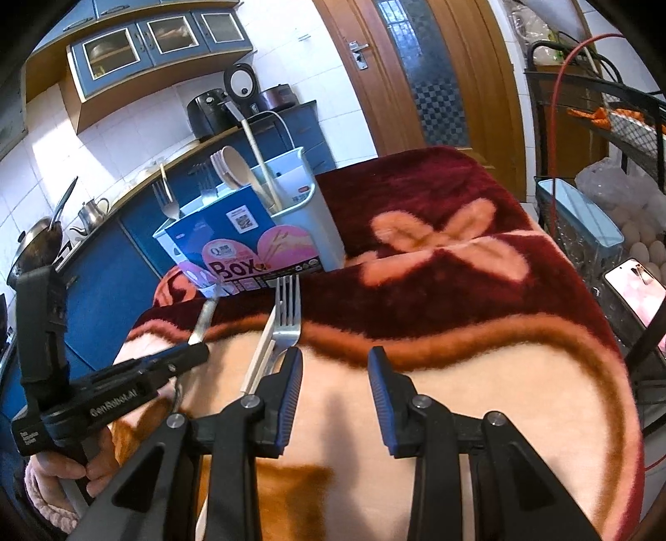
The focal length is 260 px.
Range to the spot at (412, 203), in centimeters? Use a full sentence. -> The distance from the camera to the spot at (412, 203) is 27.8 cm.
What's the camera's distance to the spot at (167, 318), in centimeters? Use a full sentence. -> The spot at (167, 318) lies at roughly 29.9 cm from the camera.
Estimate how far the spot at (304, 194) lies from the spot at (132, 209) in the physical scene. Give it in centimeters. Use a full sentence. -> The actual distance between the spot at (132, 209) and the spot at (304, 194) is close to 67.6 cm.
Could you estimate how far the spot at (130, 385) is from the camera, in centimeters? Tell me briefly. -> The depth of the spot at (130, 385) is 10.0 cm.
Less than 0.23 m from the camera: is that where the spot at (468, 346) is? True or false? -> True.
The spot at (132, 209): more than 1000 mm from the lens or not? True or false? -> False.
